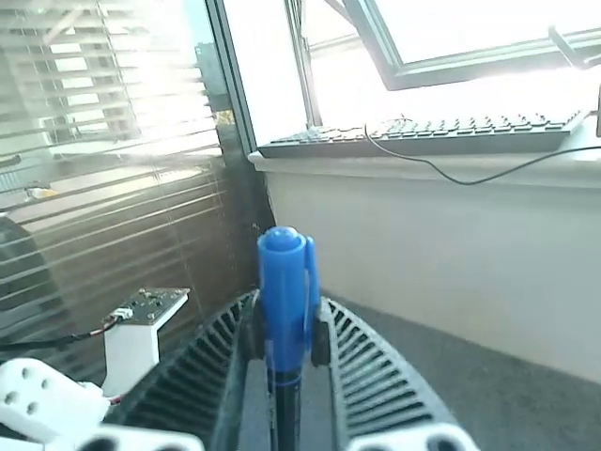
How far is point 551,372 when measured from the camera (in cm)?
53.0

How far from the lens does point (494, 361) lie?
569 mm

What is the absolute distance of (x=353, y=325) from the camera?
0.110 m

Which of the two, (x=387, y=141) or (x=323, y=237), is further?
(x=323, y=237)

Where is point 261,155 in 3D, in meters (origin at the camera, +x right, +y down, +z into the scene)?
(-0.093, -0.129, 0.775)

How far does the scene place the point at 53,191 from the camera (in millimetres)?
615

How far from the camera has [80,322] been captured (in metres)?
0.658

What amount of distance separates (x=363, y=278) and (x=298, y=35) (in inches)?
18.41

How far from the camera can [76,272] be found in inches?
25.49

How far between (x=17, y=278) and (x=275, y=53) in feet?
1.831

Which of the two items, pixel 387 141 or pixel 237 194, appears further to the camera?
pixel 237 194

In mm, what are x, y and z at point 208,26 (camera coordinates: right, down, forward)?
(-178, -342, 730)

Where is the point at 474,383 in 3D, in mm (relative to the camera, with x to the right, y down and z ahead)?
(205, 199, 537)

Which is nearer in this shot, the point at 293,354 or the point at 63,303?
the point at 293,354

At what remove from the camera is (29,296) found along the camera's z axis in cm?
60.8

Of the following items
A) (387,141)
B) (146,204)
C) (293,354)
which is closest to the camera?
(293,354)

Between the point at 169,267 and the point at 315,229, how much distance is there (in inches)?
10.42

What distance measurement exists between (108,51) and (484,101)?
590 millimetres

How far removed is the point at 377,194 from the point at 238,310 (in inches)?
21.00

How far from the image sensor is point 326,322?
0.373 ft

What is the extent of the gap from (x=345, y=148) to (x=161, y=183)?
321 mm

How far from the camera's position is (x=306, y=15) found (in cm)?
79.2

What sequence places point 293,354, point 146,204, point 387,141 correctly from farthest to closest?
point 146,204, point 387,141, point 293,354
